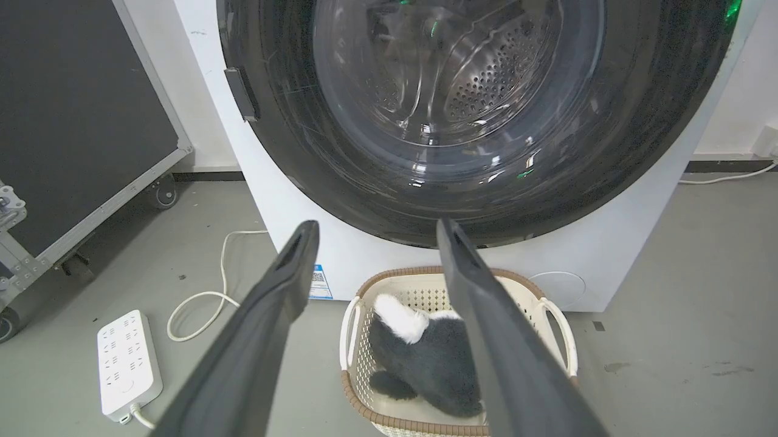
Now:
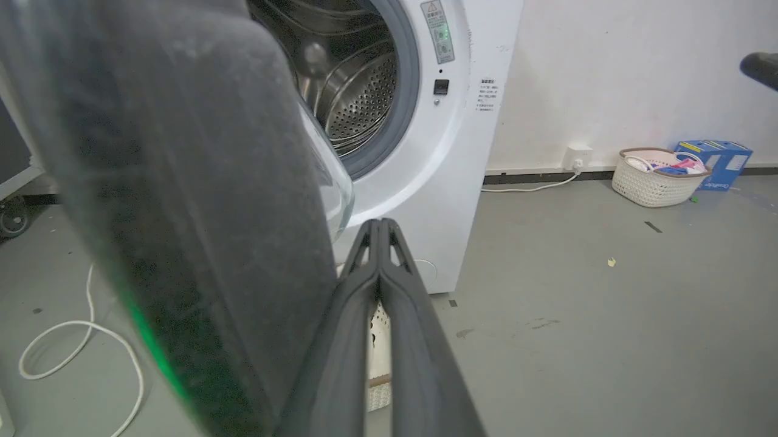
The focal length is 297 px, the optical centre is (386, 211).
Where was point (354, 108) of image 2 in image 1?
[479, 81]
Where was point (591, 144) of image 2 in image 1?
out of view
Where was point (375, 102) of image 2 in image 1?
[505, 72]
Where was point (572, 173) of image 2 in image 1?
[769, 162]
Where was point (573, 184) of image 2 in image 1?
[767, 176]
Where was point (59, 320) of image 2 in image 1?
[199, 288]
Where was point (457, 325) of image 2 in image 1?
[606, 356]
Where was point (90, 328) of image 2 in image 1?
[222, 299]
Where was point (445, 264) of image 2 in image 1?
[597, 280]
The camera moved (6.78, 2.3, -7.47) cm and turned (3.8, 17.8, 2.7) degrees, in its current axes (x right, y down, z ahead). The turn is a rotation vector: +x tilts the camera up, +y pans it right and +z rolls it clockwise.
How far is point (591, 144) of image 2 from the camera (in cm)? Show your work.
Same point in image 1: out of view, so can't triangulate
Depth ~ 115.5 cm
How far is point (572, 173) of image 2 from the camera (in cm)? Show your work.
Same point in image 1: (769, 162)
Lens distortion: too large to triangulate
Depth ~ 120.0 cm
